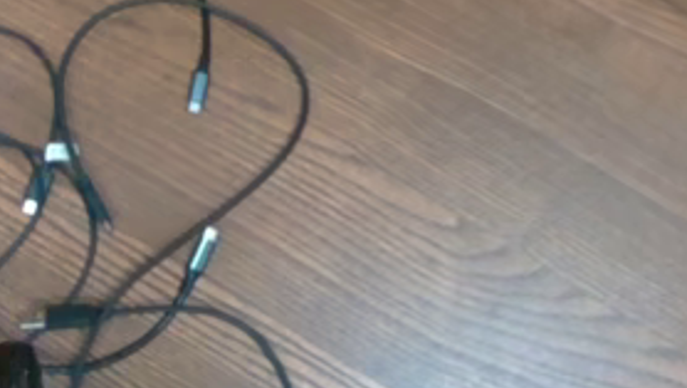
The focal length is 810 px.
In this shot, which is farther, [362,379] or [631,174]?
[631,174]

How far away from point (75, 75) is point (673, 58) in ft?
1.468

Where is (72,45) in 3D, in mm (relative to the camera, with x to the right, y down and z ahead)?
(-181, -102, 563)

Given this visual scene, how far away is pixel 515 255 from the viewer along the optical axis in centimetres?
55.7

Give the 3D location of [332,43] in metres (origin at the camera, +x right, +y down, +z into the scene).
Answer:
(-0.007, -0.110, 0.585)

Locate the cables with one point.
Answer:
(90, 196)

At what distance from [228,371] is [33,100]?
21.8 centimetres

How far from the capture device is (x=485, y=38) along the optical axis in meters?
0.600

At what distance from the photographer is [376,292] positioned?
1.774 feet

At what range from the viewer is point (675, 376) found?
0.545 m

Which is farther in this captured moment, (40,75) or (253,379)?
(40,75)

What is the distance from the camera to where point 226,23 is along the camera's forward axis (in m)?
0.580

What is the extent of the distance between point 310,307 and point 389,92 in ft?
0.530

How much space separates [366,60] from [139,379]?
25.8cm

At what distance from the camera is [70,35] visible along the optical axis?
0.566 metres

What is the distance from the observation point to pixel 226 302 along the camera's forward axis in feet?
1.737

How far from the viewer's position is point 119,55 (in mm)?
566

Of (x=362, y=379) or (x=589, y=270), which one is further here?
(x=589, y=270)
